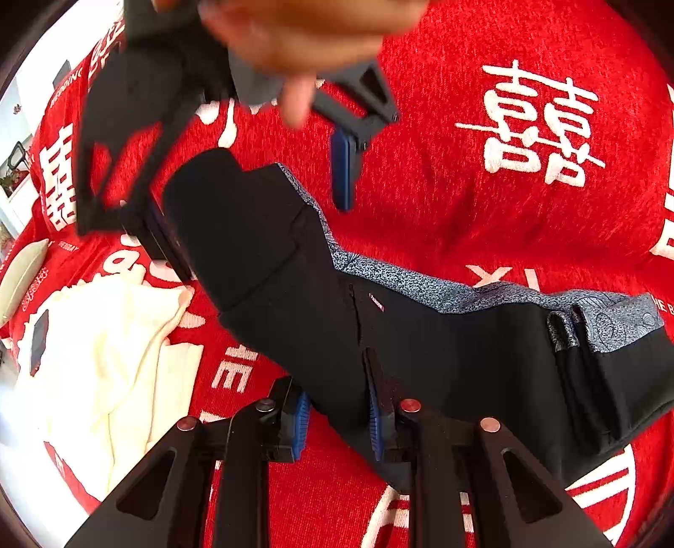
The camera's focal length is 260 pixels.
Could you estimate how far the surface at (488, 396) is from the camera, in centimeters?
Around 16.4 cm.
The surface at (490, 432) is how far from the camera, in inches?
It's 2.3 in away.
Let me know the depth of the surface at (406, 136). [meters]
About 0.233 m from the camera.
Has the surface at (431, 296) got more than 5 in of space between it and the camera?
yes
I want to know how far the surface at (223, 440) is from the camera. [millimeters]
Looks like 63 mm.
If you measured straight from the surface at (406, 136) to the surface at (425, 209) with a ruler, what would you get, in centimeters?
Looks like 8.2 cm.
